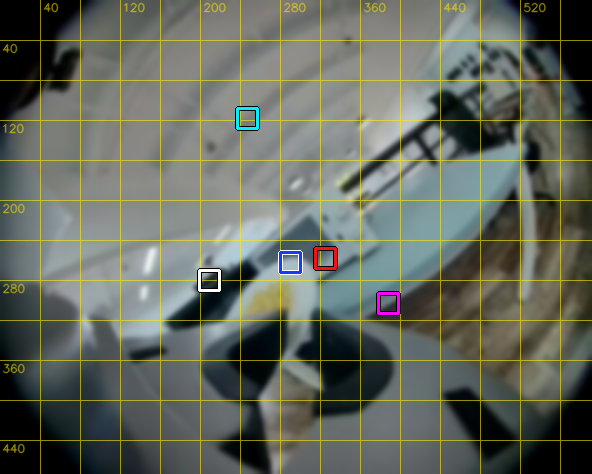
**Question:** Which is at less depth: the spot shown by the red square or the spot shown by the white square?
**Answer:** the spot shown by the red square

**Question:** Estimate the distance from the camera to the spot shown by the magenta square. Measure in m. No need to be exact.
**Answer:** 0.26 meters

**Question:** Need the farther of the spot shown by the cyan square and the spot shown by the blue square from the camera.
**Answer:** the spot shown by the cyan square

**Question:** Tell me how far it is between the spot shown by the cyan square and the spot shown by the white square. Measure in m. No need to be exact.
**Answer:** 3.51 meters

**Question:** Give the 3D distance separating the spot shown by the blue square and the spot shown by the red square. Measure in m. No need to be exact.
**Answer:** 0.39 meters

